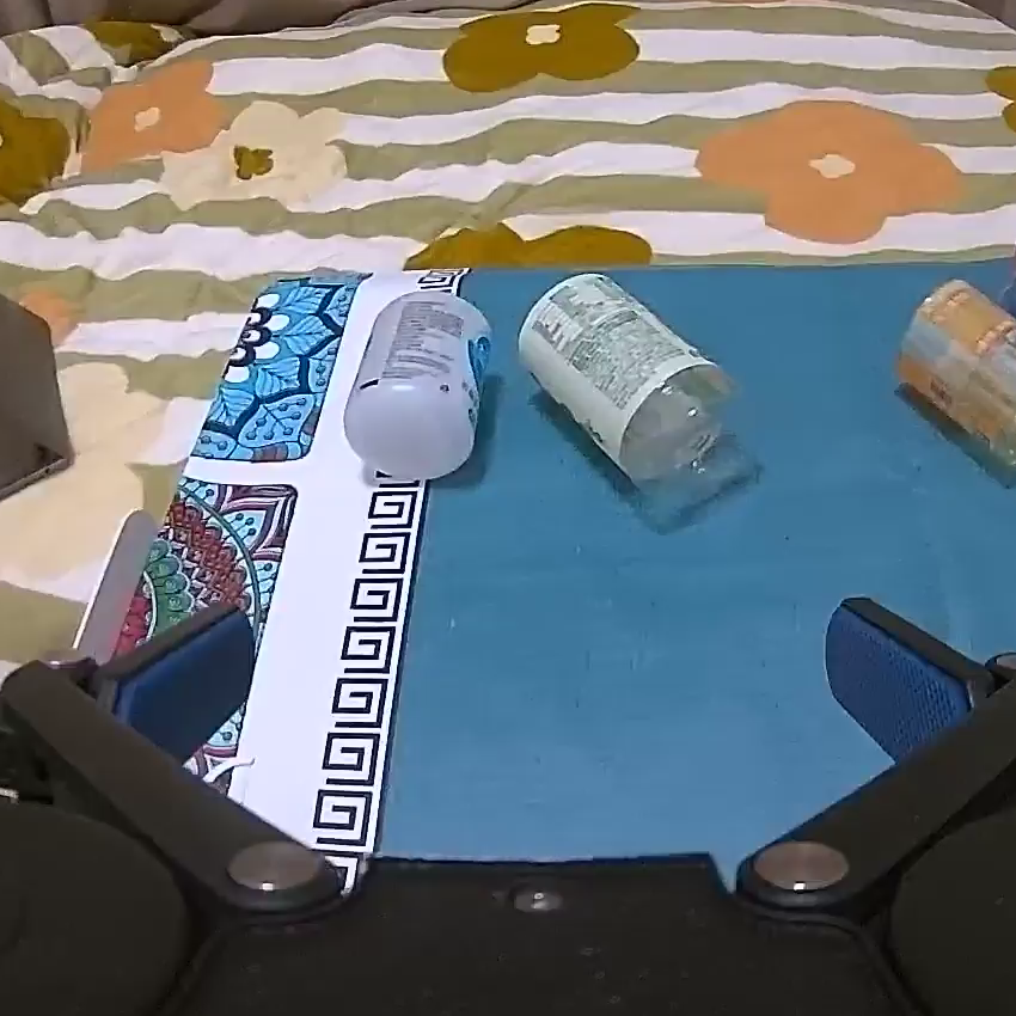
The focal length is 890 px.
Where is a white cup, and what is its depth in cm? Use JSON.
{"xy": [418, 381], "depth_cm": 39.4}
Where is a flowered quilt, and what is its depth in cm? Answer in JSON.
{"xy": [436, 130], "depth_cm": 106.7}
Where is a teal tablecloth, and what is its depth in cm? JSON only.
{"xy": [675, 632], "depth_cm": 35.9}
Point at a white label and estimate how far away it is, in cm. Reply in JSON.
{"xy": [628, 381], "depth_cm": 38.1}
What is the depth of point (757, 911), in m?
0.05
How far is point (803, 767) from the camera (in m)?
0.31
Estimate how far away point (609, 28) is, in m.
1.17
